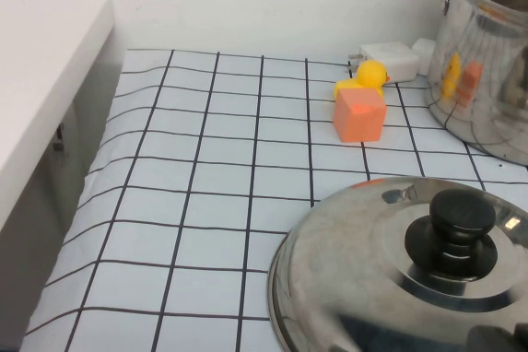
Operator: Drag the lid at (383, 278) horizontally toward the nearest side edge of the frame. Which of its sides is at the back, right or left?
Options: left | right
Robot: left
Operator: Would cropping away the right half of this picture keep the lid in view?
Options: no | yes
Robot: no
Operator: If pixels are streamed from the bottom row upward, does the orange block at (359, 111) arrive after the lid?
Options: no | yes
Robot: yes
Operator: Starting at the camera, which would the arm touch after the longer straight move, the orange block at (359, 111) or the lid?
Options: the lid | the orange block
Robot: the orange block
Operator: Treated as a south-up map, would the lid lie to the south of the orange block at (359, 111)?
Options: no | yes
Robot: no
